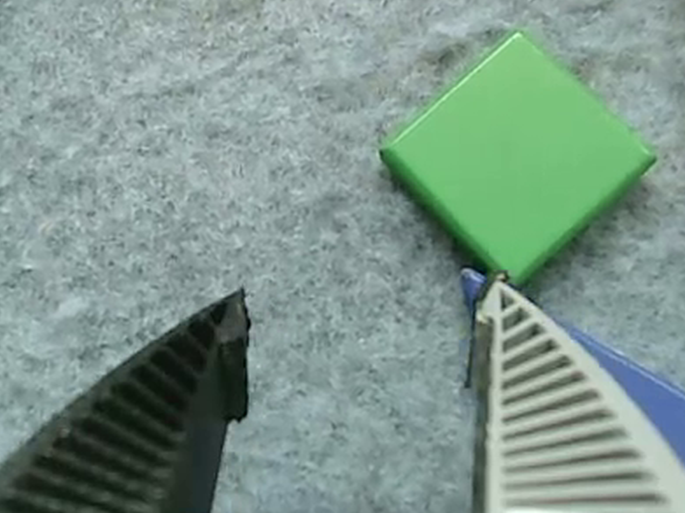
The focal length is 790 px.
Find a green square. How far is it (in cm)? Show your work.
Position in the image: (519, 156)
Endpoints: (446, 225), (586, 88)
Apparent size = √((586 - 446)² + (225 - 88)²) = 196 px
Physical size ≈ 3.5 cm
Distance from the camera = focal length · physical size / apparent size = 790 · 3.5 / 196 = 14.1 cm
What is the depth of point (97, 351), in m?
0.157
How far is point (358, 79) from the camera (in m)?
0.160
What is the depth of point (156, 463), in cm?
9.1
